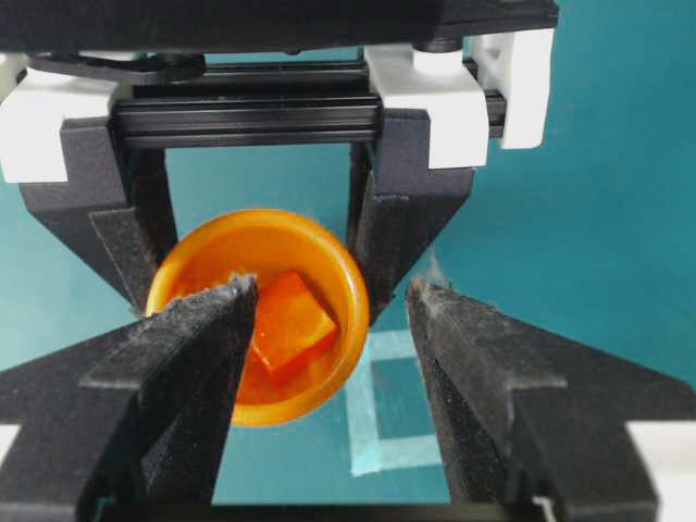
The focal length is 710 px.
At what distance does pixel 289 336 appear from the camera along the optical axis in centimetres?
17.2

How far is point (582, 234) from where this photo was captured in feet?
1.01

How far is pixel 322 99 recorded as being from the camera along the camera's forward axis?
0.468ft

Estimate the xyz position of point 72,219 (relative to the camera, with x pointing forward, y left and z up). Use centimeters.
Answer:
(14.1, 5.4, 1.0)

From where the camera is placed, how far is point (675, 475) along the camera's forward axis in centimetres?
7.7

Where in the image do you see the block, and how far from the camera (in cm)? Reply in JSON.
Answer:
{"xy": [291, 324], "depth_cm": 17.3}

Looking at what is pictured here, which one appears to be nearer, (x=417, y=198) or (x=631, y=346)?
(x=417, y=198)

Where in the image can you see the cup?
(326, 364)

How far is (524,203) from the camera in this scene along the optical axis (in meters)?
0.31

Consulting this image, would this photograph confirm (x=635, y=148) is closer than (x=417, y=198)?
No

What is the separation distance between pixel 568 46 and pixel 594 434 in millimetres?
296

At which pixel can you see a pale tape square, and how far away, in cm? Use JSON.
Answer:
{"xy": [397, 401], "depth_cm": 28.4}

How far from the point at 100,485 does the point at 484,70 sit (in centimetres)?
11.7

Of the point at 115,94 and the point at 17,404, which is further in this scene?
the point at 115,94

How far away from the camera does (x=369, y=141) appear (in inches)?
5.81

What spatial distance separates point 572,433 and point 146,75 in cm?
9.9

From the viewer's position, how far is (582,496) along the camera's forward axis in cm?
7.6

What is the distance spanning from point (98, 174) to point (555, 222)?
0.728 feet

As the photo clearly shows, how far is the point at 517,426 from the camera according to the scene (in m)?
0.09

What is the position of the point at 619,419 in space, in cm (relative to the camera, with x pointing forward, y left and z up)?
(8.1, -3.2, -1.7)
